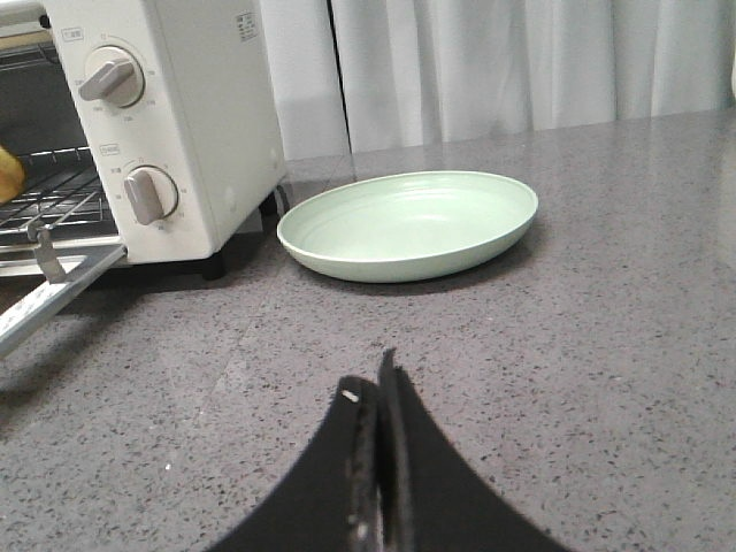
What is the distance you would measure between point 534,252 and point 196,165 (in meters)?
0.237

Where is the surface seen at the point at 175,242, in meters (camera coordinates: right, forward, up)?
(-0.130, 0.391, 0.014)

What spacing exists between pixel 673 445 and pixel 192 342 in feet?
0.845

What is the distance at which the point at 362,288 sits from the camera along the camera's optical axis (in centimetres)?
38.2

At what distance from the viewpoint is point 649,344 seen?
280 mm

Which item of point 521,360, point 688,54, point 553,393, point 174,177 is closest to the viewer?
point 553,393

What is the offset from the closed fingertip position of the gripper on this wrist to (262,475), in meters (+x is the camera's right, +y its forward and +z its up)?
(-0.045, 0.118, -0.056)

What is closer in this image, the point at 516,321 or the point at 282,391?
the point at 282,391

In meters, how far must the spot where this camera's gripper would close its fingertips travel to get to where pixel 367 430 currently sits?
0.028

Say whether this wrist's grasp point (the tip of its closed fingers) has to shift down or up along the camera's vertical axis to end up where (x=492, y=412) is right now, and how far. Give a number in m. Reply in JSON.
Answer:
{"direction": "down", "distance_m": 0.034}

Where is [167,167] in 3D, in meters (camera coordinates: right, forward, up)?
(-0.127, 0.367, 0.061)

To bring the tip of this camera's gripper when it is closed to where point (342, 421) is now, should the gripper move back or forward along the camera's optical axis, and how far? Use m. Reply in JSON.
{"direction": "back", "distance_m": 0.024}

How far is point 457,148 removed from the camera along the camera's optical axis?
70.5cm

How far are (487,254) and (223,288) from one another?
19.0cm

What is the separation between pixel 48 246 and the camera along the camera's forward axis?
1.167 ft

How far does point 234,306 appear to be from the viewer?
38.3 centimetres

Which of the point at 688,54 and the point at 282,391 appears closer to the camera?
the point at 282,391

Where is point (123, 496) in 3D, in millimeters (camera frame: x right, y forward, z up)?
(-99, 235, -96)

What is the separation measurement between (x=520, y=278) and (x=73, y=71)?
1.000 feet

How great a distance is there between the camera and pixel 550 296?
33.7 cm

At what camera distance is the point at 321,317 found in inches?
13.82

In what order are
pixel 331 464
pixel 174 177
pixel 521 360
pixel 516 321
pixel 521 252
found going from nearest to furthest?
pixel 331 464
pixel 521 360
pixel 516 321
pixel 174 177
pixel 521 252

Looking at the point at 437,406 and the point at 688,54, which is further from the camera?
the point at 688,54

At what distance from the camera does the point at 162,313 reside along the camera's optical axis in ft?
1.274

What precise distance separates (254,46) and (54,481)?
38.5 cm

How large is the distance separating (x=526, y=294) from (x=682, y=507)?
16.2 cm

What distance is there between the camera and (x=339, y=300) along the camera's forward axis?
369mm
